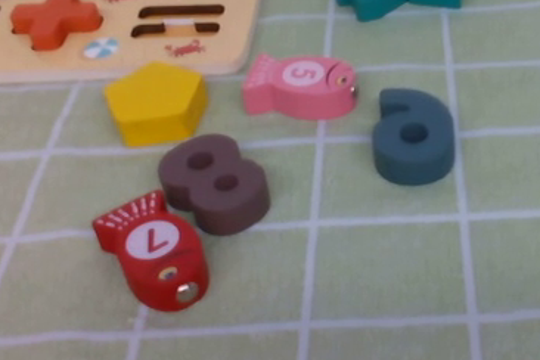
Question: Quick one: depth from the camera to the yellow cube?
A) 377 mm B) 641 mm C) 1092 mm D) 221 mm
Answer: A

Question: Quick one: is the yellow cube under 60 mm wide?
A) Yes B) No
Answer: A

